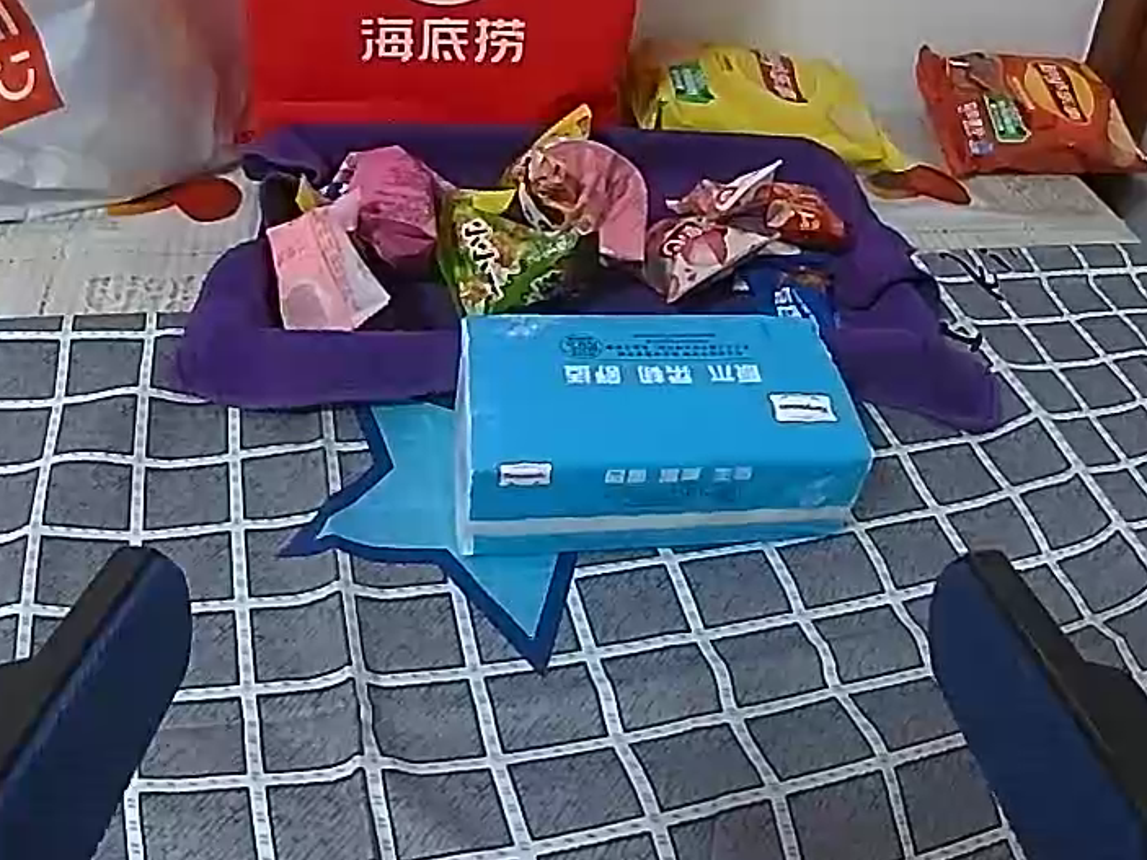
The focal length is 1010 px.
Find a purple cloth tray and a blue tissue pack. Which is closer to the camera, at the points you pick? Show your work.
Purple cloth tray: pixel (890, 340), depth ~ 45.1 cm
Blue tissue pack: pixel (599, 430), depth ~ 36.1 cm
Compare the depths: 36.1 < 45.1
Answer: blue tissue pack
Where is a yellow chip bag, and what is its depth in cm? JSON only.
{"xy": [681, 90], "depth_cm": 63.3}
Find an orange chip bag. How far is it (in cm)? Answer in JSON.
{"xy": [999, 113], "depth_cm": 68.8}
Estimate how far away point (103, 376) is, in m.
0.424
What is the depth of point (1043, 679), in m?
0.083
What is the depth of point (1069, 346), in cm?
51.7
